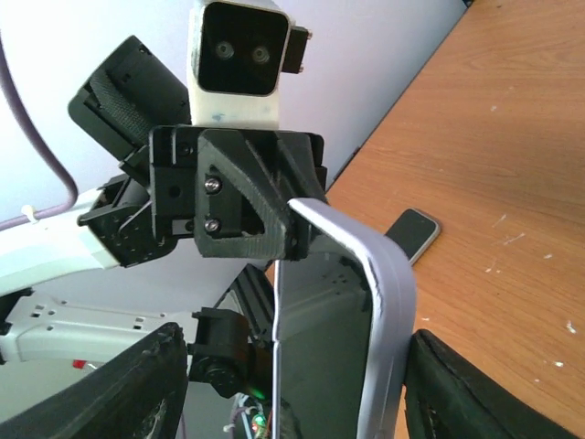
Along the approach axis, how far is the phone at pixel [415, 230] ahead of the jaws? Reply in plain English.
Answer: Counting only the direction the gripper points, the phone at pixel [415, 230] is ahead of the jaw tips by 32.9 cm.
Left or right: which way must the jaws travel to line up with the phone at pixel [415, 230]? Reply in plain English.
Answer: Relative to the end effector, the phone at pixel [415, 230] falls on the right.
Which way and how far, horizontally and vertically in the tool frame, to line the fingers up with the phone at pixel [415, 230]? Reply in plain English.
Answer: The sideways and vertical offset from the gripper's axis to the phone at pixel [415, 230] is 15.1 cm to the right and 15.4 cm down.
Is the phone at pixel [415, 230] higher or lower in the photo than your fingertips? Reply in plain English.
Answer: The phone at pixel [415, 230] is higher in the photo.
